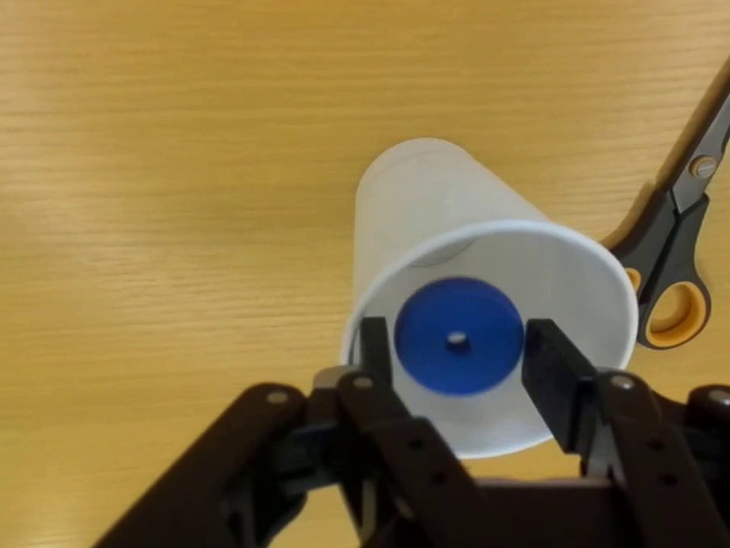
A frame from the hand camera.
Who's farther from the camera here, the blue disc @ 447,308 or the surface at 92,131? the surface at 92,131
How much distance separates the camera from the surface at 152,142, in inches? 9.1 in
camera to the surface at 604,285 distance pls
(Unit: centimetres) 16.7 cm
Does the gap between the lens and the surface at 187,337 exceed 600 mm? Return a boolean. false
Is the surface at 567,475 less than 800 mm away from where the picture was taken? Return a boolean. true
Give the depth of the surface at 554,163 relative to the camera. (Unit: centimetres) 25.4 cm
